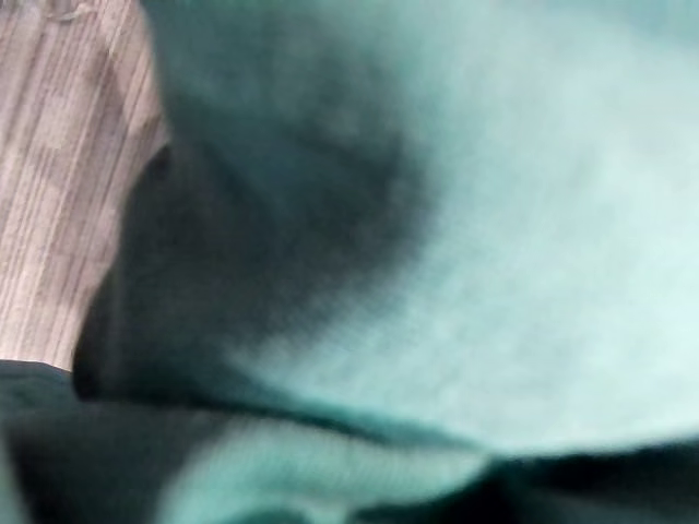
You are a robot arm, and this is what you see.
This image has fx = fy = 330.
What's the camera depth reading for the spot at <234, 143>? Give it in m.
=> Approx. 0.065 m.
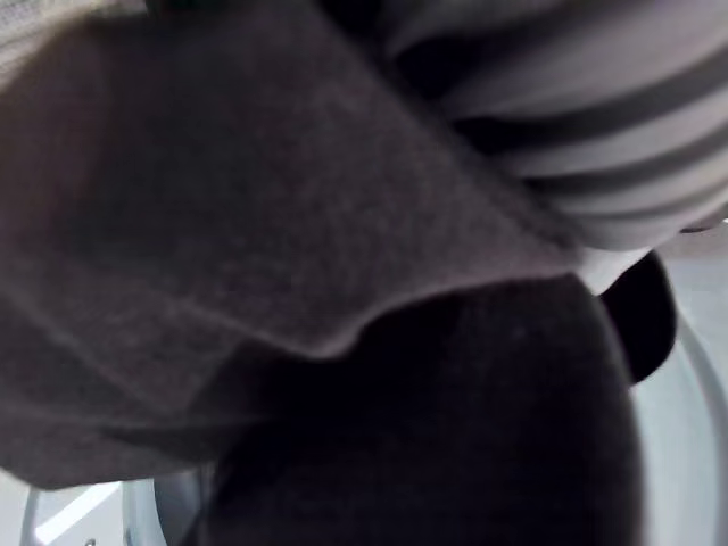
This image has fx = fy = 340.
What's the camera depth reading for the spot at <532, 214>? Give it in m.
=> Approx. 0.062 m.
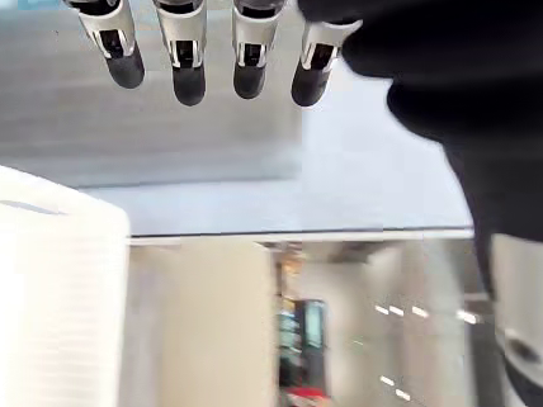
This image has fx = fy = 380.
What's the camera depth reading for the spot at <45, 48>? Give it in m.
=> Approx. 0.323 m.
